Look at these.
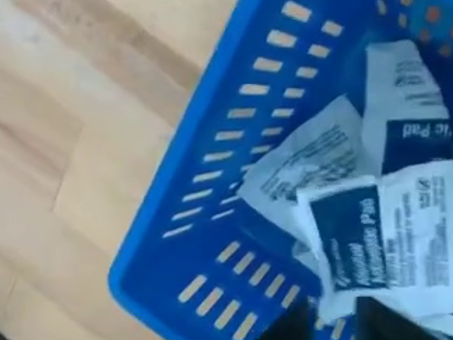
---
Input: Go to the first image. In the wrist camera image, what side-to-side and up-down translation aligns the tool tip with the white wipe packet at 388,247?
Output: Needs 1.7 cm to the right and 0.9 cm up to point at the white wipe packet at 388,247.
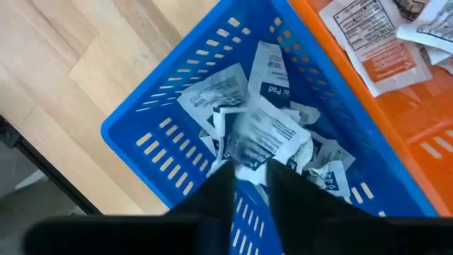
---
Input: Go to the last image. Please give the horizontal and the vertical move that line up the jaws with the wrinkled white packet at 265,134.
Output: That's 1.1 cm to the right and 0.6 cm up.
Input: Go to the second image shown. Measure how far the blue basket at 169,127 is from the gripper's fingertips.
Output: The fingertips are 7.8 cm from the blue basket at 169,127.
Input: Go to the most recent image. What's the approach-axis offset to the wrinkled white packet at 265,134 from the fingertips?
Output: 2.6 cm from the fingertips.
